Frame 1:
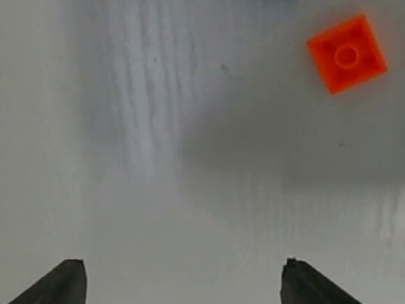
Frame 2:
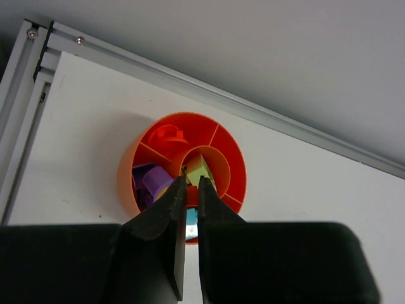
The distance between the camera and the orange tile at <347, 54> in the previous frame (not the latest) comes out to 152 mm.
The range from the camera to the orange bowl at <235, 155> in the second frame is 321 mm.
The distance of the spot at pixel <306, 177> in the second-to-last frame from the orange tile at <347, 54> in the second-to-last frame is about 39 mm.
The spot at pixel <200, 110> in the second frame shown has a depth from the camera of 410 mm.
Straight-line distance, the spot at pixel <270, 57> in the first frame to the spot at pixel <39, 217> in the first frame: 101 mm.
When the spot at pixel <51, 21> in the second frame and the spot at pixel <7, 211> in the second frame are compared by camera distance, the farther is the spot at pixel <51, 21> in the second frame.
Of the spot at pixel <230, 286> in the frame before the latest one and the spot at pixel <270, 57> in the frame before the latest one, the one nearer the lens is the spot at pixel <270, 57> in the frame before the latest one.
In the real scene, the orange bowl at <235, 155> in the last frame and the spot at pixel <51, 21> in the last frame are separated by 303 mm, point to point.
